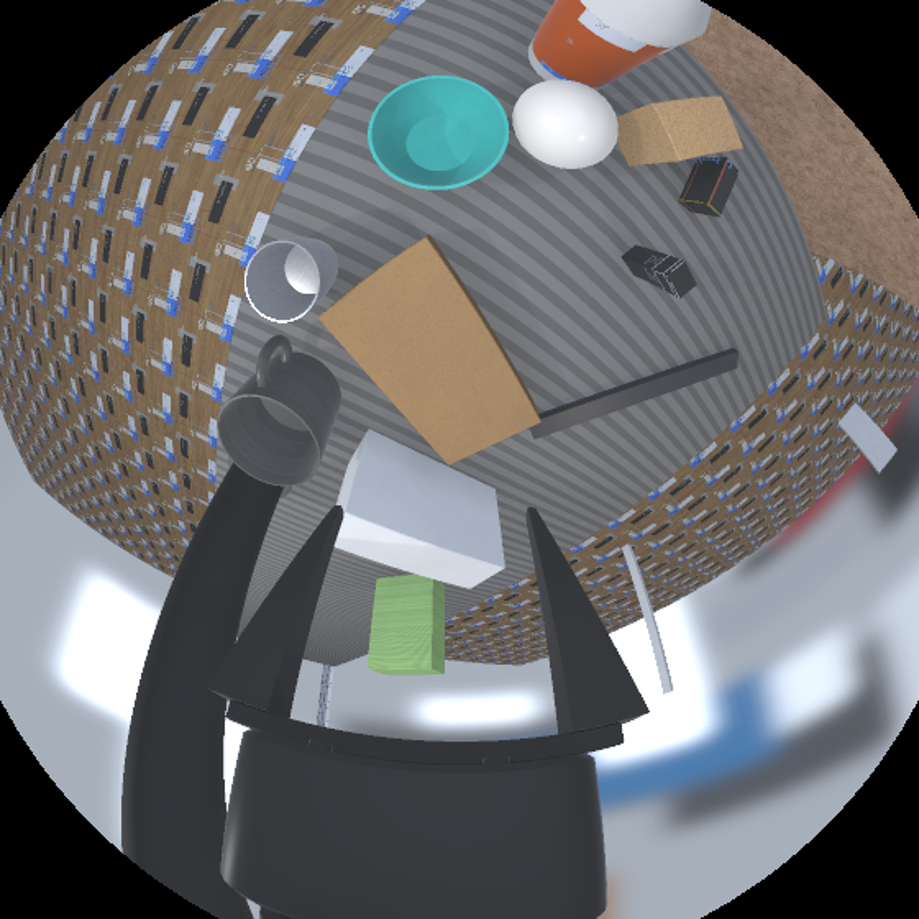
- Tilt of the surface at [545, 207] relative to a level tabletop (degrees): 0 degrees
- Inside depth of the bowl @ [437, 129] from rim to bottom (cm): 3.8 centimeters
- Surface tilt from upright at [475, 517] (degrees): 0 degrees
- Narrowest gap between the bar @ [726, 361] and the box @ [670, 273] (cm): 10.7 centimeters
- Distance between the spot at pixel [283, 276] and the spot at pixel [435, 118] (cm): 16.6 centimeters
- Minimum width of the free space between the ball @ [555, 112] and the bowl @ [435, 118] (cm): 0.7 centimeters
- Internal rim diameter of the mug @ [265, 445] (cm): 9.4 centimeters
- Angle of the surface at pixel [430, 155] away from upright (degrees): 90 degrees
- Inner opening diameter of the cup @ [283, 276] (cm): 5.5 centimeters
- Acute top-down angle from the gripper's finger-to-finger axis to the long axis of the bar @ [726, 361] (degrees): 24 degrees
